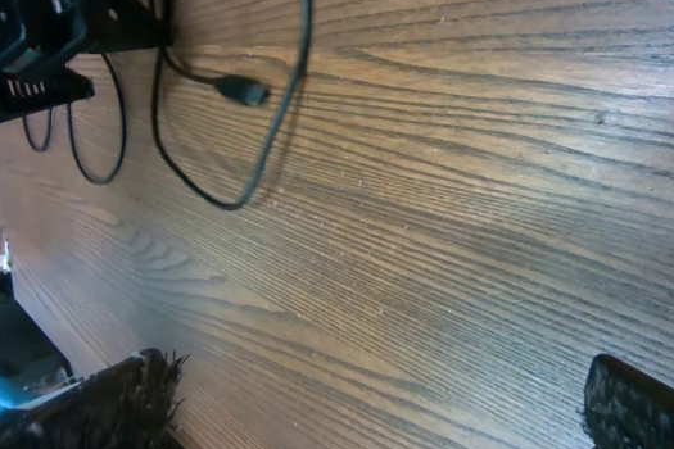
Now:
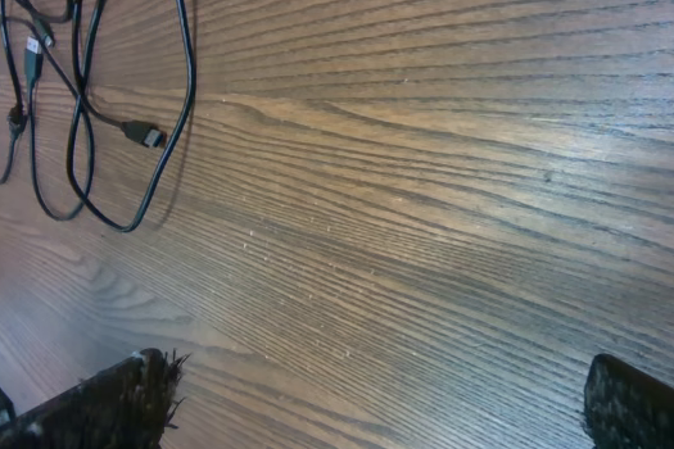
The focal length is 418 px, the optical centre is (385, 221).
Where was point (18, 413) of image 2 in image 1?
[72, 368]
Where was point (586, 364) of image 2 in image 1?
[637, 321]
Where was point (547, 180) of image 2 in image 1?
[599, 121]
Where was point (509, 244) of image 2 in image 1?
[554, 193]
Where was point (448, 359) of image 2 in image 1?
[486, 316]
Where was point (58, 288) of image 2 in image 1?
[99, 250]
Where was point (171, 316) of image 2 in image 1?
[205, 276]
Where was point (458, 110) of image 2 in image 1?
[500, 49]
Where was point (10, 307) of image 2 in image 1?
[58, 269]
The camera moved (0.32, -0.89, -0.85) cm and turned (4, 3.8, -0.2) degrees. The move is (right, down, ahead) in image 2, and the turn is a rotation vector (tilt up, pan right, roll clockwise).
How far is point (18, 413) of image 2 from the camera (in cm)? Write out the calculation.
Match in image 1: (72, 368)
Lens distortion: small
Corrected for the turn = (72, 368) rotated by (-4, -3.8, 0.2) degrees = (16, 410)
Disparity in y = 410 - 413 = -3 px, too small to triangulate
Estimated depth ≈ 55.9 cm
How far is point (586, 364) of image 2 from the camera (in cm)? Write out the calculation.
Match in image 1: (637, 321)
Lens distortion: small
Corrected for the turn = (637, 321) rotated by (-4, -3.8, 0.2) degrees = (605, 349)
Disparity in x = 605 - 586 = 19 px
Pixels from centre = 605 - 385 = 220 px
Depth = (focal length × move right - pixels from centre × move ahead) / disparity = (418 × 0.32 - 220 × (-0.85)) / 19 = (133.76 - (-187)) / 19 = 320.76 / 19 = 16.9 cm
